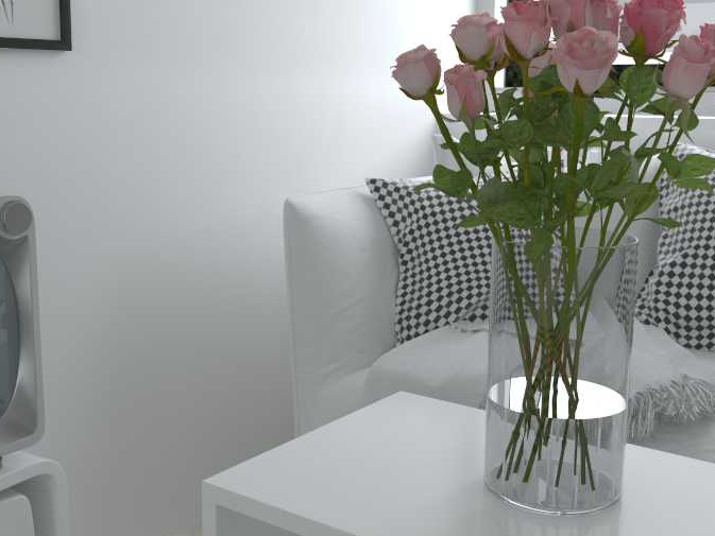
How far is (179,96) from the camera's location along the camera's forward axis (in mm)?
1957

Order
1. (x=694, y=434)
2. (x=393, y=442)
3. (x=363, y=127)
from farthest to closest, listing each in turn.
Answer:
1. (x=363, y=127)
2. (x=694, y=434)
3. (x=393, y=442)

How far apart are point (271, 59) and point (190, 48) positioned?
26 centimetres

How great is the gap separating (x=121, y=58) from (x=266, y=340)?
78 centimetres

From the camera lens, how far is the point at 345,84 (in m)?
2.43

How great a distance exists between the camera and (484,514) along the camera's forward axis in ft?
3.54

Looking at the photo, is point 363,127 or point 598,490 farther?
point 363,127

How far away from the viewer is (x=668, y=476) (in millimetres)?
1198

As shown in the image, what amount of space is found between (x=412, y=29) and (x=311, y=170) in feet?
1.93

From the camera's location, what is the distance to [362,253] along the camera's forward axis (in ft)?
6.68

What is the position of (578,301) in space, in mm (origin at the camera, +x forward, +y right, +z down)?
(1026, 237, 36)

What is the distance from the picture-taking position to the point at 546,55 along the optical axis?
1.18 meters

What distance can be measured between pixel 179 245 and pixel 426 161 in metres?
1.02

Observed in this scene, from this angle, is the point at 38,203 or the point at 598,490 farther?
the point at 38,203

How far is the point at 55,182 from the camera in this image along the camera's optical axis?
1.73 m

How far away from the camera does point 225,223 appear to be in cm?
212

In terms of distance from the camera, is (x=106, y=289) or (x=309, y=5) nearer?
(x=106, y=289)

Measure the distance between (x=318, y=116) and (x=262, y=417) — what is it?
76 cm

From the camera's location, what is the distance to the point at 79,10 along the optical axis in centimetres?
173

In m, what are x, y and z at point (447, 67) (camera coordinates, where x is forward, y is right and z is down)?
(2.84, 0.27, -0.60)

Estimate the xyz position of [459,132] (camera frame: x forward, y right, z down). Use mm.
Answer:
(2874, 309, -413)

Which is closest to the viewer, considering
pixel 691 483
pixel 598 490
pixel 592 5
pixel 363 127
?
pixel 592 5

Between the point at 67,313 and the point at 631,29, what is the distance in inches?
47.0
